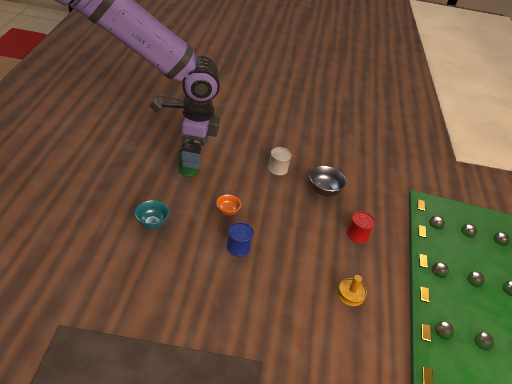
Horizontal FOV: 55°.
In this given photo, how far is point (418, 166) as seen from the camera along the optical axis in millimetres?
1323

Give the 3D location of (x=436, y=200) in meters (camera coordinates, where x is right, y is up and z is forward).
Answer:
(0.445, -0.021, 1.201)

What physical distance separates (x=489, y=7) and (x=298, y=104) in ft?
7.51

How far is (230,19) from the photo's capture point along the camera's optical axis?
1.84 m

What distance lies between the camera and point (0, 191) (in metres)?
1.06

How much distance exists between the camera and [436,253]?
1.07 m

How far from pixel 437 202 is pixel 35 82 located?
113.3 centimetres

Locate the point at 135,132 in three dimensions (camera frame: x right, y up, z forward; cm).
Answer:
(-31.4, 15.5, 126.8)

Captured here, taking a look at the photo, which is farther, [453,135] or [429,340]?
[453,135]

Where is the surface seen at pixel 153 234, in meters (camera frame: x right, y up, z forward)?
(-0.216, -0.090, 1.026)

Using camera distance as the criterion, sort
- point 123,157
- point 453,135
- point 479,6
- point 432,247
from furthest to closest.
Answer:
1. point 479,6
2. point 453,135
3. point 123,157
4. point 432,247

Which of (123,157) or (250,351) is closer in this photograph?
(250,351)

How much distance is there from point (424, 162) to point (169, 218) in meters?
0.72

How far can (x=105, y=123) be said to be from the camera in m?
1.28

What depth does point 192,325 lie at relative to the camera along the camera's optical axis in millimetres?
882

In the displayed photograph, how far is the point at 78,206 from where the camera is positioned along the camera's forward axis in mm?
1055

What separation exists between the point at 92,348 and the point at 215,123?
52.2 cm

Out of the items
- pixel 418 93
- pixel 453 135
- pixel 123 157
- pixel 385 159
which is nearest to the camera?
pixel 123 157

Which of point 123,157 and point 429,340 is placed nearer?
point 429,340

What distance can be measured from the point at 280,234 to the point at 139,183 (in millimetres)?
349

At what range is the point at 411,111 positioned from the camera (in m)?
1.53

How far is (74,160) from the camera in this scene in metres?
1.16

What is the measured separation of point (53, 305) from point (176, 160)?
0.47 meters
